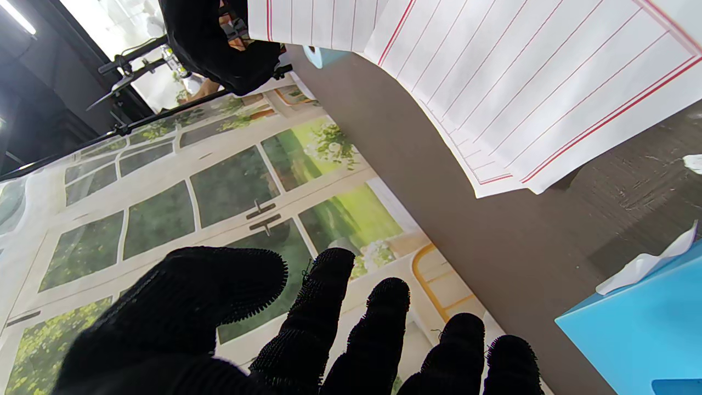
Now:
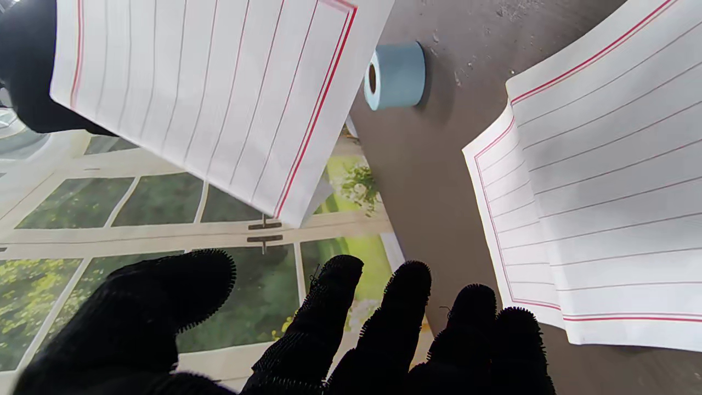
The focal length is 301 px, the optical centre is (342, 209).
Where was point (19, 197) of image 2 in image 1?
[27, 265]
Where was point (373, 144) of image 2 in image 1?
[332, 102]
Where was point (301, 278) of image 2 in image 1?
[311, 245]
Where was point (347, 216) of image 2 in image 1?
[331, 176]
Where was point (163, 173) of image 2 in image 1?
[148, 197]
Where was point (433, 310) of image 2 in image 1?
[430, 227]
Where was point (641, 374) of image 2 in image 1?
[579, 199]
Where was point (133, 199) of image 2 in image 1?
[132, 230]
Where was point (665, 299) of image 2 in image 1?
[574, 135]
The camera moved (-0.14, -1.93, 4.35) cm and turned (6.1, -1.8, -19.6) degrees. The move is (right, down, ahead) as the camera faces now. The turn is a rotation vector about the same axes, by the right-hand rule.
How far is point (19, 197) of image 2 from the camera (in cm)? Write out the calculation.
Same point in image 1: (27, 265)
Lens distortion: too large to triangulate
Estimated depth ≈ 64.8 cm
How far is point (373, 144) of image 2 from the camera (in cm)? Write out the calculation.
Same point in image 1: (332, 102)
Lens distortion: small
Corrected for the turn = (332, 102) rotated by (-6.1, 1.8, 19.6) degrees = (372, 141)
Parallax in y = 141 - 144 = -3 px, too small to triangulate
Estimated depth ≈ 72.1 cm
